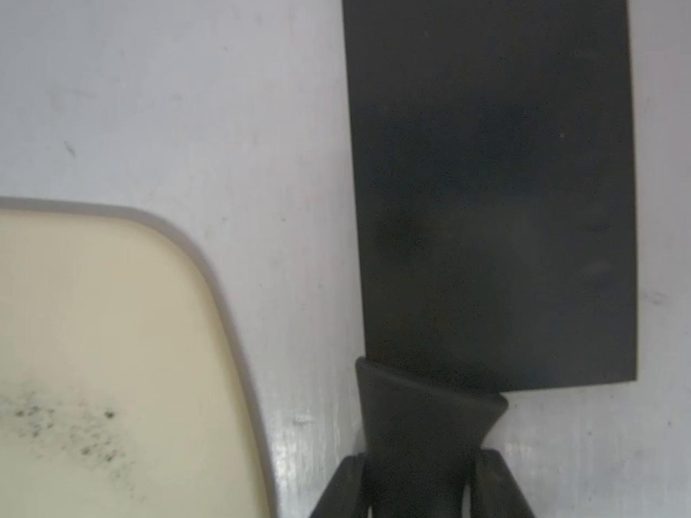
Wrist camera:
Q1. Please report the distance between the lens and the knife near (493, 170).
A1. Its depth is about 8.2cm.

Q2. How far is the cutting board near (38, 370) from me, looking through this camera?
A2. Close to 9.8cm.

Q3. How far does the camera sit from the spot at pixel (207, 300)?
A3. 9.3cm or so.

